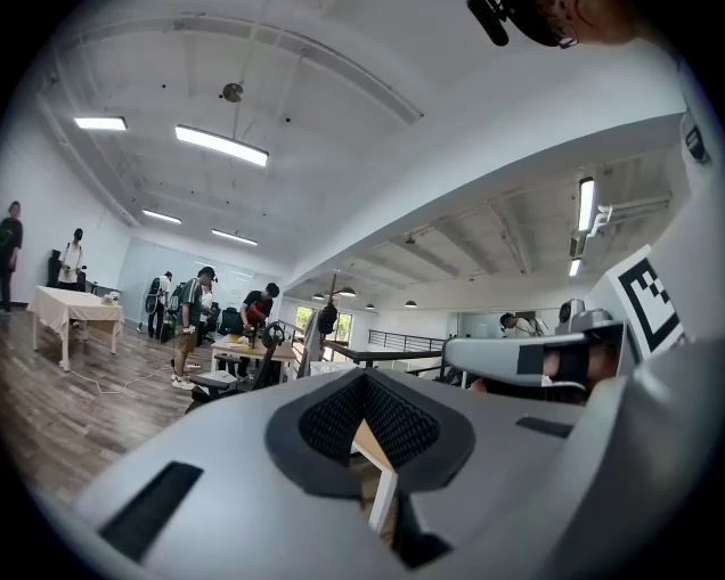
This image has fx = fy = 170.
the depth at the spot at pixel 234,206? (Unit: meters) 3.46 m
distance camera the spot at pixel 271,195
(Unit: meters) 3.11 m
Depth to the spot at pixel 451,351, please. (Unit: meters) 0.11 m
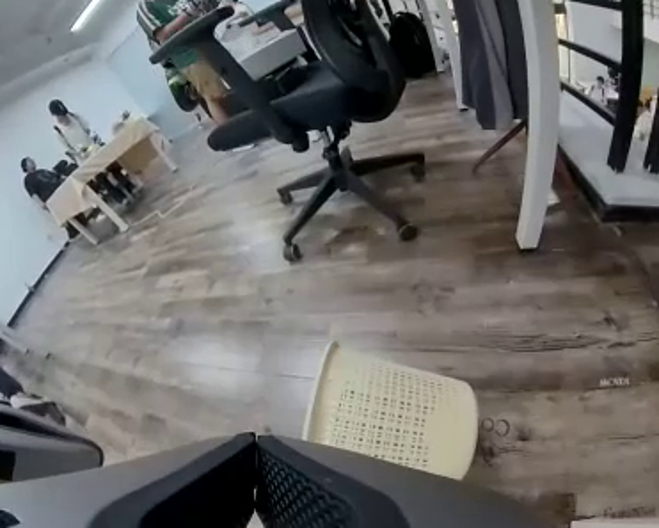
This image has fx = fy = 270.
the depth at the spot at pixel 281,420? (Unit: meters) 0.59 m
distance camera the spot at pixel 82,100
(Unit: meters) 3.12 m
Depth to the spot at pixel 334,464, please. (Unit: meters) 0.07 m
